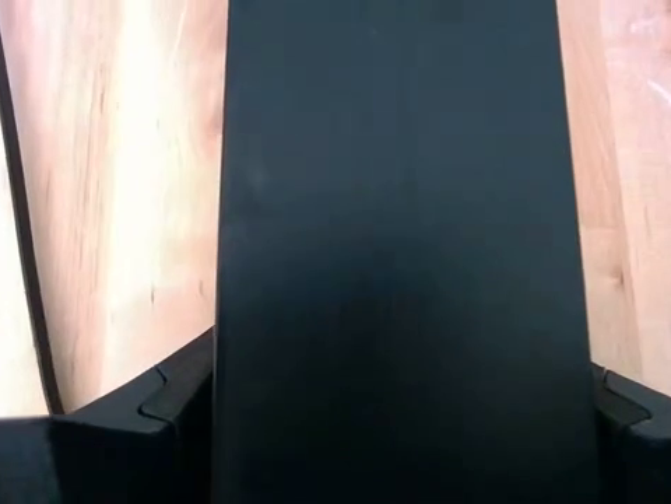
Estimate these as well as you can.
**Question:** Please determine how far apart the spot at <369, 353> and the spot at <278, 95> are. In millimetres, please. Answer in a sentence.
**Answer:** The distance separating the spot at <369, 353> and the spot at <278, 95> is roughly 40 mm.

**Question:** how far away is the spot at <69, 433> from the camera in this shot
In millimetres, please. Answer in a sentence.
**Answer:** The depth at the spot at <69, 433> is 37 mm.

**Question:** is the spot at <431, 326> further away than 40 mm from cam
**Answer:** yes

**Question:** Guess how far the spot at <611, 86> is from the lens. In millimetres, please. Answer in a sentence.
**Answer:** The spot at <611, 86> appears at a camera distance of 120 mm.

